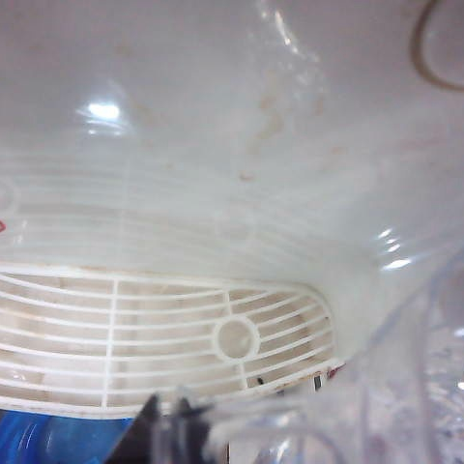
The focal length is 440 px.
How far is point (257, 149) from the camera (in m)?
0.104
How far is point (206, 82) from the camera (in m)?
0.083
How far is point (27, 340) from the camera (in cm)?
19.5
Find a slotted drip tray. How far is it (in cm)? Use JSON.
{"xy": [112, 338], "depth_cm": 20.3}
